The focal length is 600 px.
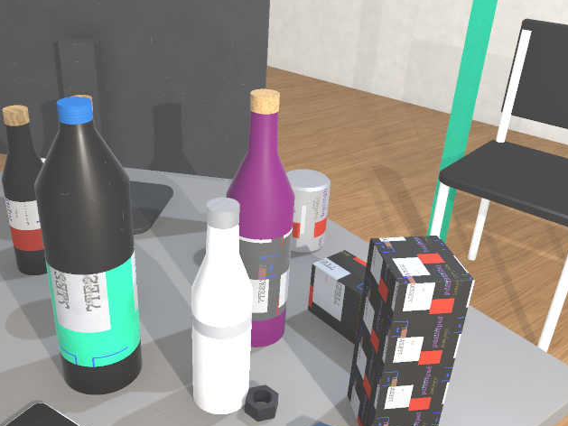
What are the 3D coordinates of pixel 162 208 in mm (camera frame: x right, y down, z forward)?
(-204, -8, 1007)

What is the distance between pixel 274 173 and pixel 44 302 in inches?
14.43

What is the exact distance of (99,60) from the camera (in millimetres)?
882

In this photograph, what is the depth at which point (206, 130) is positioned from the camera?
3.026ft

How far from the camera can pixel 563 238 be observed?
2.431 metres

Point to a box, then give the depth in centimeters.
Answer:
(407, 333), 53.2 centimeters

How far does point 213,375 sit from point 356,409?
15.5cm

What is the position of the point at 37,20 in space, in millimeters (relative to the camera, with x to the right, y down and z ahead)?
(-366, -287, 878)

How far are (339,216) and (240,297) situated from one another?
1.941 meters

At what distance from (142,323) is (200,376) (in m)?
0.166

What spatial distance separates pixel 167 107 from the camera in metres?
0.914

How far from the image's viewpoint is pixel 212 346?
58.3 cm

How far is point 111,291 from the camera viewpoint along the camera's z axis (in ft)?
1.919

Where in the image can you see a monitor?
(113, 54)

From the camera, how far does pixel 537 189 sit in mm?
1711

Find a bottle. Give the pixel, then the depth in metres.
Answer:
(265,219), 0.640 metres

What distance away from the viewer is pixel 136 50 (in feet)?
2.884
